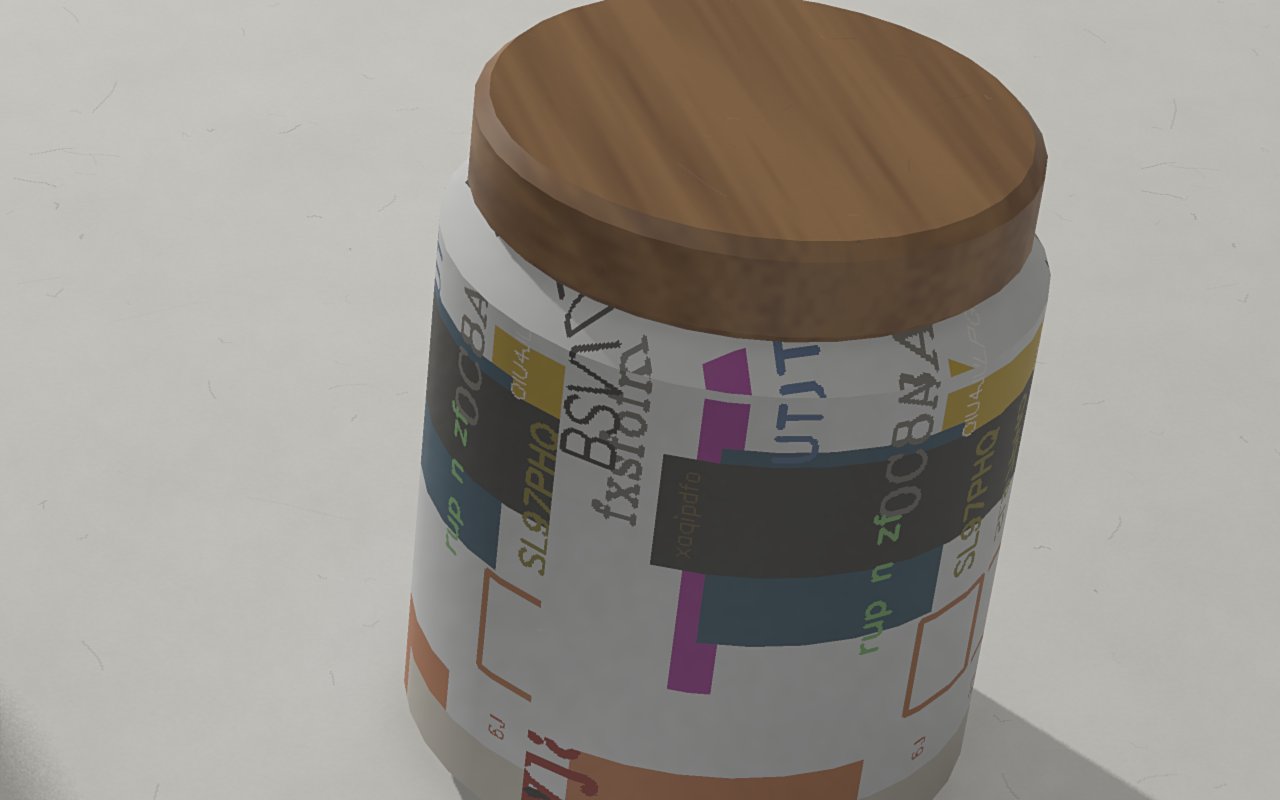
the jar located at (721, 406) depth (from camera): 40.7cm
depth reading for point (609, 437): 41.4cm
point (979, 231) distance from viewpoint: 41.1cm
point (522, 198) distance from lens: 41.3cm
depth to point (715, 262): 40.1cm
